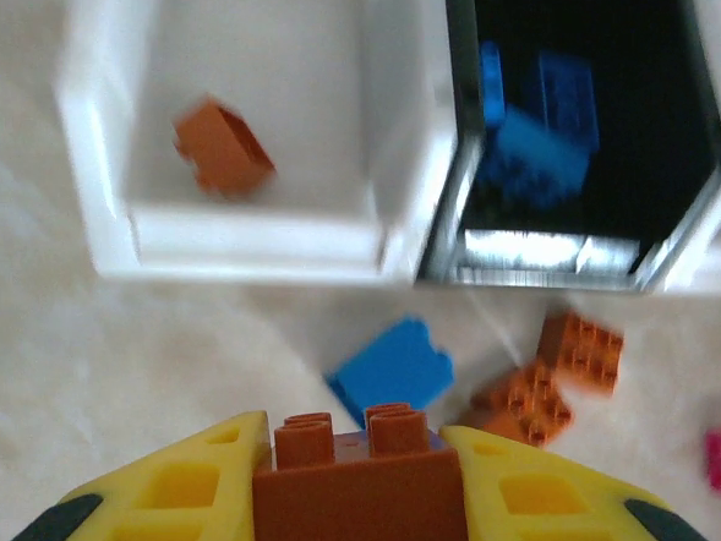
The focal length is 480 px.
**Question:** What's the distance to the surface at column 511, row 491 from the camera position? Reply in plain English.
**Answer:** The camera is separated from the surface at column 511, row 491 by 70 mm.

**Question:** Of the two, the surface at column 7, row 437 and the surface at column 599, row 465, which one is farther back? Reply in plain English.
**Answer:** In this photo, of the surface at column 7, row 437 and the surface at column 599, row 465, the more distant one is the surface at column 599, row 465.

**Question:** Camera distance of the surface at column 31, row 91? Reply in plain English.
**Answer:** Along the camera's viewing axis, the surface at column 31, row 91 is 209 mm out.

**Question:** Work out how far the surface at column 444, row 38 is from the camera's viewpoint. Reply in plain English.
**Answer:** By my estimate, the surface at column 444, row 38 is 172 mm from the camera.

**Question:** At what distance from the camera does the surface at column 50, row 31 appear? Reply in plain English.
**Answer:** Along the camera's viewing axis, the surface at column 50, row 31 is 217 mm out.

**Question:** Please determine how far apart the surface at column 444, row 38 and the surface at column 31, row 91 are. Reply in plain English.
**Answer:** The estimated distance from the surface at column 31, row 91 to the surface at column 444, row 38 is 179 mm.

**Question:** need distance the surface at column 599, row 465 to the surface at column 7, row 437
Reply in plain English.
**Answer:** The direct distance between the surface at column 599, row 465 and the surface at column 7, row 437 works out to 256 mm.

**Question:** If you measured straight from the surface at column 552, row 257 to the surface at column 511, row 491 with a ruler, what would you get? Reply in plain English.
**Answer:** distance from the surface at column 552, row 257 to the surface at column 511, row 491 is roughly 157 mm

